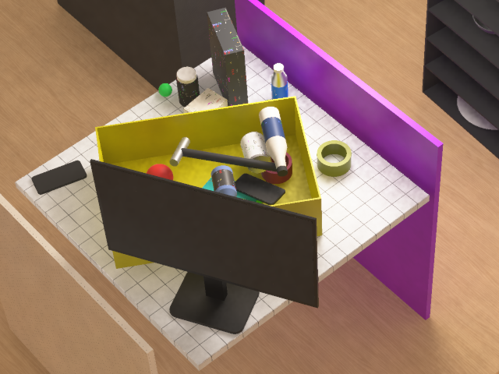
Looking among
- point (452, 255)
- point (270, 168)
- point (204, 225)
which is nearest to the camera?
point (204, 225)

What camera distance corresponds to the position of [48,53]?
5.646 m

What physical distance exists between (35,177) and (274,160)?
0.720 m

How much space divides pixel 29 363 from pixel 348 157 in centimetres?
128.5

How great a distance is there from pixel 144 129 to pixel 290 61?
0.536 meters

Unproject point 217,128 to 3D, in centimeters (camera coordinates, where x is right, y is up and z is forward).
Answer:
(-9.5, 17.7, 435.4)

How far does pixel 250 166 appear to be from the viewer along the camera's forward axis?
4211mm

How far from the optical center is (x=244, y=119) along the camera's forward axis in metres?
4.344

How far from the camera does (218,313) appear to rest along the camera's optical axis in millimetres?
4020

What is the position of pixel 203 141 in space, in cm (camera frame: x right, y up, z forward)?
(-14.0, 13.8, 438.9)

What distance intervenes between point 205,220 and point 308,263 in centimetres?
28.9

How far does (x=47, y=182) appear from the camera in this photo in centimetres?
435.7

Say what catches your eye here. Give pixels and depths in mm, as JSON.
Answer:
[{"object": "bottle", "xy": [274, 138], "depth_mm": 4196}, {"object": "jar", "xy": [187, 85], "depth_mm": 4449}]

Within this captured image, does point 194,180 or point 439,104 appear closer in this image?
point 194,180

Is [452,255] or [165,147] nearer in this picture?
[165,147]

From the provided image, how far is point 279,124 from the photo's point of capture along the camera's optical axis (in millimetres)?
4239

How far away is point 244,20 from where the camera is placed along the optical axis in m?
4.617

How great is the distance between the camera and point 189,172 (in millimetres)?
4360
